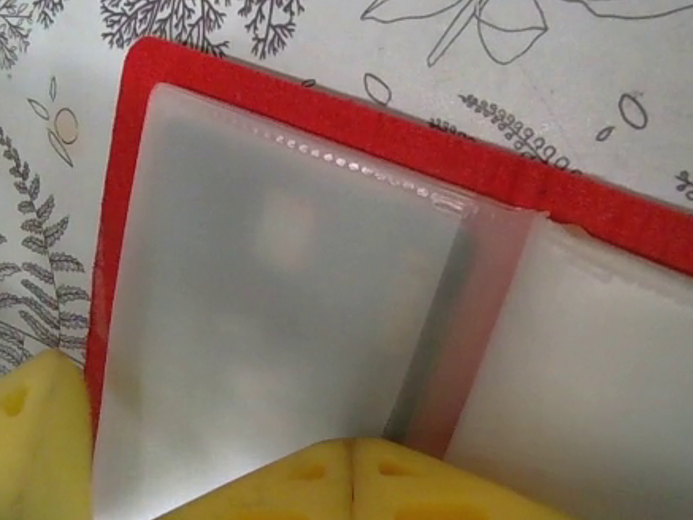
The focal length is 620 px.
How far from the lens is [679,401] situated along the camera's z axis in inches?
2.94

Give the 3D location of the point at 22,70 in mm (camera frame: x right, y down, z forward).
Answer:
(-69, -41, 130)

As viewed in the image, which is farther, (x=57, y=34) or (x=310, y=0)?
(x=57, y=34)

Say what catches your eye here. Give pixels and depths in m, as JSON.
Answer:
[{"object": "card holder", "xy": [292, 251], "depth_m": 0.098}]

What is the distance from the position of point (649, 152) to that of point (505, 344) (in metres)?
0.03

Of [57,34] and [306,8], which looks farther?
[57,34]

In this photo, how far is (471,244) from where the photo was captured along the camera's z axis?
0.08 meters

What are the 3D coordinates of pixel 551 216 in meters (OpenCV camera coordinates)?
(0.026, -0.006, 0.079)

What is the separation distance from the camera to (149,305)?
0.386ft

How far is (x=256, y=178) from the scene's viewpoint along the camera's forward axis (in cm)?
9.9

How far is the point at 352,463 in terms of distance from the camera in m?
0.08

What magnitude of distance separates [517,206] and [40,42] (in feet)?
0.34

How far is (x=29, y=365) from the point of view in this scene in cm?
10.5

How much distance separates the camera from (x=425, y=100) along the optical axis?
8.6cm

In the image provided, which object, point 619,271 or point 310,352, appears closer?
point 619,271

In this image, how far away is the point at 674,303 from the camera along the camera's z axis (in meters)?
0.07

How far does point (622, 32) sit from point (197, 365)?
8.6cm
